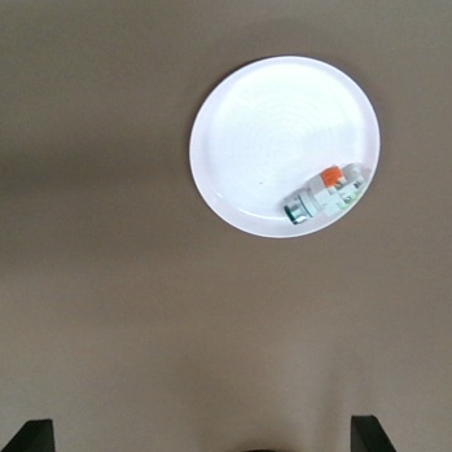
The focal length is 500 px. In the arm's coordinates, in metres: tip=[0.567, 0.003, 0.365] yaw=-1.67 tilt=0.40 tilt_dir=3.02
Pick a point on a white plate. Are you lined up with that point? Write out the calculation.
White plate: at (286, 118)
Where the gripper would land: (223, 118)
Error right in the picture ≈ 0.061 m
Error up in the picture ≈ -0.002 m
Picture right, in the arm's axes = (cos(yaw), sin(yaw)) = (cos(-1.67), sin(-1.67)) = (-0.099, -0.995)
Picture up, in the arm's axes = (-sin(yaw), cos(yaw)) = (0.995, -0.099)
Move = error right × picture right + error up × picture up = 0.061 × (-0.099, -0.995) + (-0.002) × (0.995, -0.099) = (-0.008, -0.060) m
New position = tip + move = (0.567, 0.003) + (-0.008, -0.060) = (0.559, -0.057) m
Distance to move = √((-0.008)² + (-0.060)²) = 0.061 m
Lined up (within 0.02 m)? 0.061 ≥ 0.02, so no
